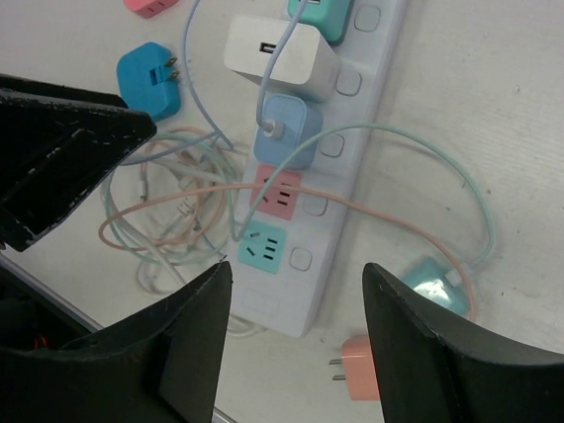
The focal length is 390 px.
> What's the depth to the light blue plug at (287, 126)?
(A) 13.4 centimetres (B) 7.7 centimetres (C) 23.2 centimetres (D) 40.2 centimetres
C
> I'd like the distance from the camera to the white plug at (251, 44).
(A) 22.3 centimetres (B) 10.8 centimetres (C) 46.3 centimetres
A
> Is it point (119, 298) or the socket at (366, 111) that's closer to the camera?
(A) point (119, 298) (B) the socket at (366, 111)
B
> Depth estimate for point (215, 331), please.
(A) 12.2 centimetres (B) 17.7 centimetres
A
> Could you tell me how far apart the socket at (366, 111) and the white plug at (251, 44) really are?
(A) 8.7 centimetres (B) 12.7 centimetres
A
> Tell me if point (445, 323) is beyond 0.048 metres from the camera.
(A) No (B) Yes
B
